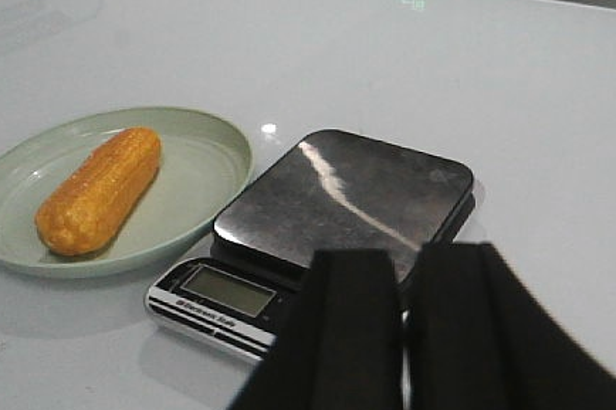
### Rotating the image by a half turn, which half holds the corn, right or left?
right

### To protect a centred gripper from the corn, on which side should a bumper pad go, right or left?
left

